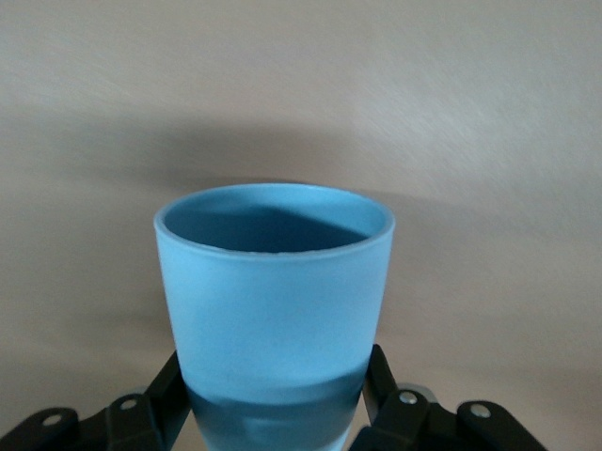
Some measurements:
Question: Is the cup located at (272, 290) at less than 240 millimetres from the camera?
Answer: Yes.

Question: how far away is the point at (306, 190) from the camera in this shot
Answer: About 156 millimetres.

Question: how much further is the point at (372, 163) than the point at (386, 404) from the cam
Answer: About 63 millimetres.

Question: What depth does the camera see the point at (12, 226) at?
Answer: About 191 millimetres.

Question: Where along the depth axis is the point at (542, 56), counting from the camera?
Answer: About 155 millimetres.

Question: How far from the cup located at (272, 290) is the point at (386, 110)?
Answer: About 108 millimetres.

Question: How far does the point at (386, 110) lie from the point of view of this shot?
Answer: About 164 millimetres.

